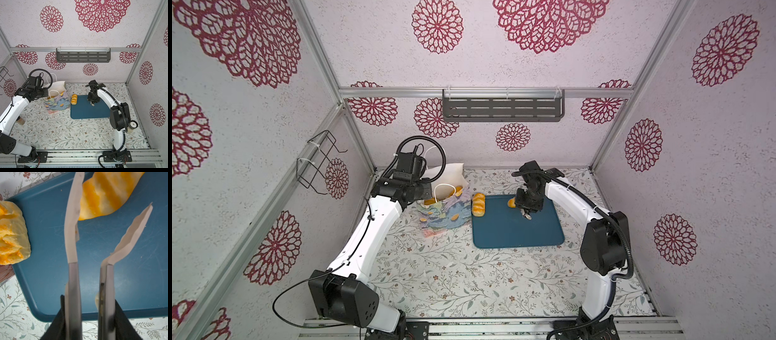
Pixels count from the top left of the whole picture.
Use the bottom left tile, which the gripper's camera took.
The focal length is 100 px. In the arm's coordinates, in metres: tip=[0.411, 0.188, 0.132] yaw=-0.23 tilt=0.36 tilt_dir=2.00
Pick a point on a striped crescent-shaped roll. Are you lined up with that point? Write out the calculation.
Striped crescent-shaped roll: pixel (110, 189)
Where the gripper would land: (90, 304)
Gap right in the picture: about 0.013 m
Gap up in the picture: about 0.112 m
Picture right, in the arm's axes = (cos(yaw), sin(yaw)) = (cos(-0.23), sin(-0.23)) = (0.974, -0.228)
Picture up, in the arm's axes = (-sin(yaw), cos(yaw)) = (0.228, 0.974)
Move = gap right * picture right + gap up * picture up = 0.013 * (0.974, -0.228) + 0.112 * (0.228, 0.974) = (0.038, 0.106) m
New position = tip + move = (0.411, 0.188) + (0.038, 0.106) = (0.449, 0.294) m
Length of the move = sqrt(0.038^2 + 0.106^2) = 0.113 m
Lined up (within 0.02 m)? 0.113 >= 0.02, so no
